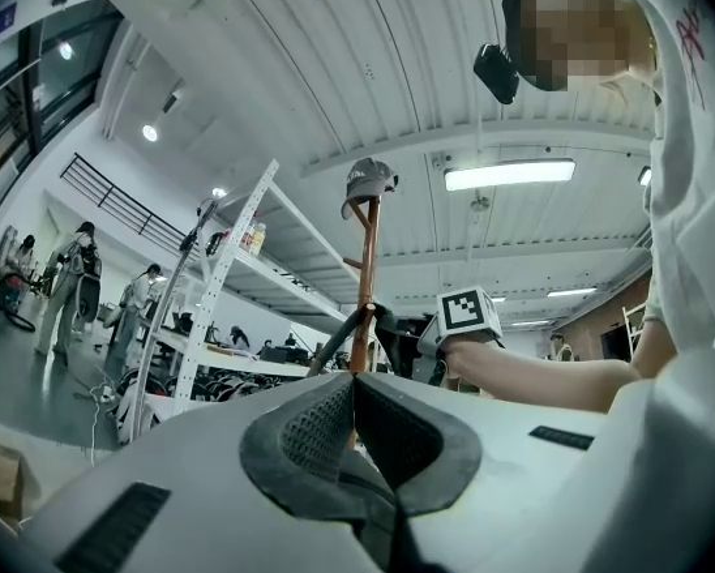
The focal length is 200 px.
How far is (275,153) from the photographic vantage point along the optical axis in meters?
1.703

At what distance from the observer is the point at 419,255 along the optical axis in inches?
124.39

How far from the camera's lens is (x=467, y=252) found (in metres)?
2.714

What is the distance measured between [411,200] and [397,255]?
1234 mm

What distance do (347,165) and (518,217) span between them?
7.370 ft

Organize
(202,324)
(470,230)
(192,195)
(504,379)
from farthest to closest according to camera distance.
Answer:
(192,195), (470,230), (202,324), (504,379)

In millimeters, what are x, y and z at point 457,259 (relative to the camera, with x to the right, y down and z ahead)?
(1579, -425, 2913)

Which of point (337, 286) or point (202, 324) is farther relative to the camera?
point (337, 286)

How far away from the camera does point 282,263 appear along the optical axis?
169.6 centimetres

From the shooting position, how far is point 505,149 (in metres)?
1.347

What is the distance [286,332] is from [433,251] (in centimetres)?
361.4

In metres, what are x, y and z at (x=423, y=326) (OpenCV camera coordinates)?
(0.101, 0.063, 0.292)

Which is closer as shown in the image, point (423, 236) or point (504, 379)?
point (504, 379)

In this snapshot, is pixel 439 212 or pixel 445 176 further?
pixel 439 212

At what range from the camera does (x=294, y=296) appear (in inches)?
46.34

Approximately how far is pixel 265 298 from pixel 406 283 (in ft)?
11.258

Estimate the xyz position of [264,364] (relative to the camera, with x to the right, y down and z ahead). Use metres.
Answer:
(-0.411, 0.352, 0.795)

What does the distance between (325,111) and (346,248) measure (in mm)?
2123

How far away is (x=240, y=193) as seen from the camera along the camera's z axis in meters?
0.972

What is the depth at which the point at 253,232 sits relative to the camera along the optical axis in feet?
2.622

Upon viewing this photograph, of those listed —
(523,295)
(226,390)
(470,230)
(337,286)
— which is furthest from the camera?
(523,295)

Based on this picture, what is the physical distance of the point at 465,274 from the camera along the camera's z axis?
3603mm

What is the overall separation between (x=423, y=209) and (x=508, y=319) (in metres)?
4.765
